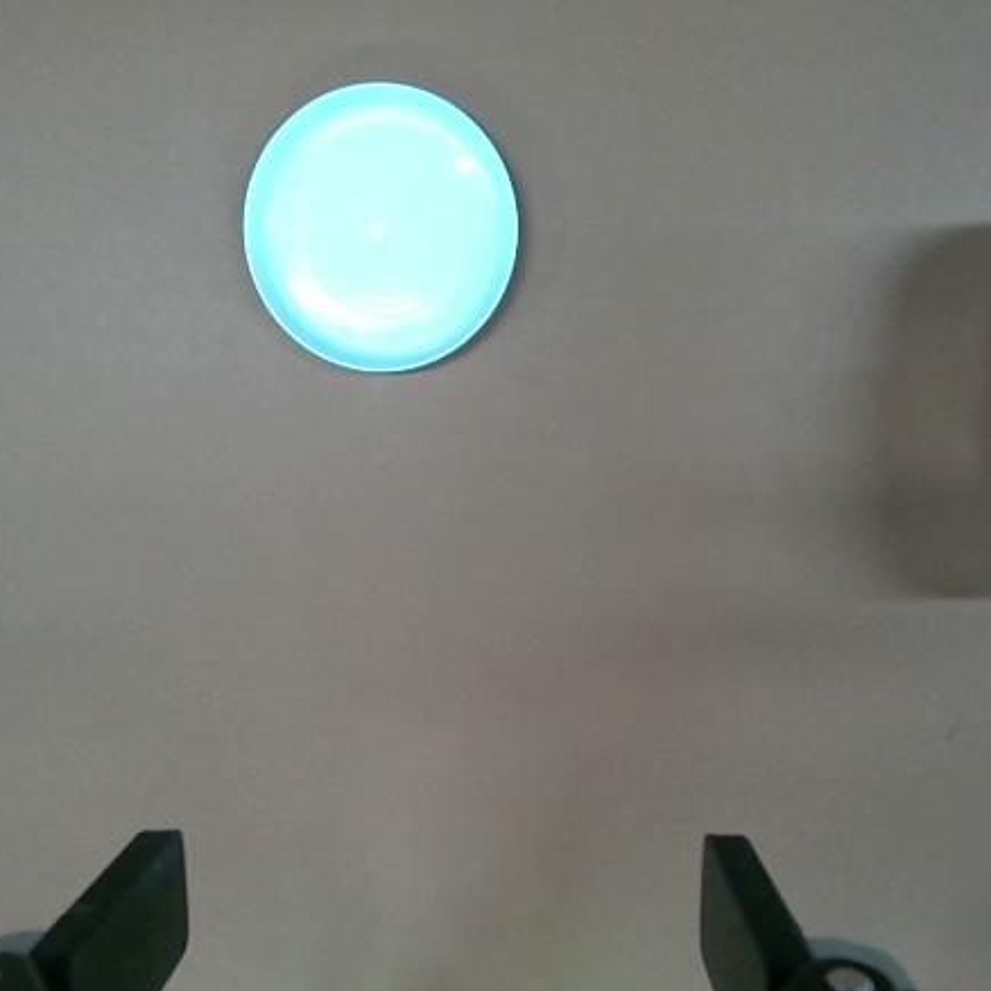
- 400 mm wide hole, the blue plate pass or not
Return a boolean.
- True
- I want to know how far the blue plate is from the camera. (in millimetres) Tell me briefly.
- Roughly 592 mm.
